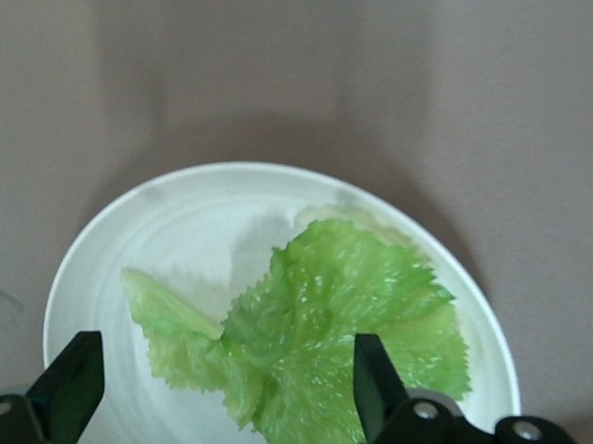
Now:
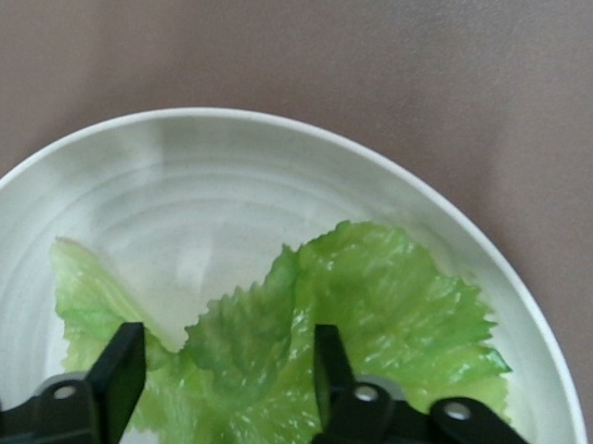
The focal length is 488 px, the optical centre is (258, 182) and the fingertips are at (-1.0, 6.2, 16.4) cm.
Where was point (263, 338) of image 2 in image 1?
[275, 314]
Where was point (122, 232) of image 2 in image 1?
[165, 256]
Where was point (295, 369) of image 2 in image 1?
[307, 328]
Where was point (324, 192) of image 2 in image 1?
[295, 200]
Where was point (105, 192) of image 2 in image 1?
[147, 231]
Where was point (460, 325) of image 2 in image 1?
[410, 276]
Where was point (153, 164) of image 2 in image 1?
[175, 206]
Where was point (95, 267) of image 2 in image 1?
[153, 284]
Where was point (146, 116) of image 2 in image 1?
[161, 180]
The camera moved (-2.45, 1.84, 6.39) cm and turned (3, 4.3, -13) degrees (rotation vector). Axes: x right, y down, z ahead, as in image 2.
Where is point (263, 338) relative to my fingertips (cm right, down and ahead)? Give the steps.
In image 1: (275, 314)
Lens distortion: small
With the camera's turn undone = (275, 314) rotated by (-3, -4.3, 13) degrees = (205, 338)
Parallax in x = 205 - 263 = -58 px
Pixels from centre = 205 - 258 = -53 px
Depth = (focal length · move right - pixels from centre · move ahead) / parallax = (488 · (-2.45) - (-53) · 6.39) / (-58) = (-1195.6 - (-338.67)) / (-58) = -856.93 / (-58) = 14.8 cm
Right of the camera = (x - centre x) · depth / focal length = (263 - 258) · 14.8 / 488 = 0.2 cm
Down from the camera = (y - centre y) · depth / focal length = (338 - 182) · 14.8 / 488 = 4.7 cm
Offset = (right, down, depth) - fingertips = (0.2, 4.7, 14.8) - (-1.0, 6.2, 16.4) = (1.2, -1.5, -1.6) cm
Would the fingertips close on that exact spot? maybe
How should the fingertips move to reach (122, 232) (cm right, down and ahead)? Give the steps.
In image 1: (165, 256)
Lens distortion: small
With the camera's turn undone = (165, 256) rotated by (-3, -4.3, 13) degrees = (108, 256)
Parallax in y = 256 - 232 = 24 px
Pixels from centre = 256 - 182 = 74 px
Depth = (focal length · move down - pixels from centre · move ahead) / parallax = (488 · 1.84 - 74 · 6.39) / 24 = (897.92 - 472.86) / 24 = 425.06 / 24 = 17.7 cm
Right of the camera = (x - centre x) · depth / focal length = (122 - 258) · 17.7 / 488 = -4.9 cm
Down from the camera = (y - centre y) · depth / focal length = (232 - 182) · 17.7 / 488 = 1.8 cm
Offset = (right, down, depth) - fingertips = (-4.9, 1.8, 17.7) - (-1.0, 6.2, 16.4) = (-3.9, -4.4, 1.3) cm
Would the fingertips close on that exact spot? no
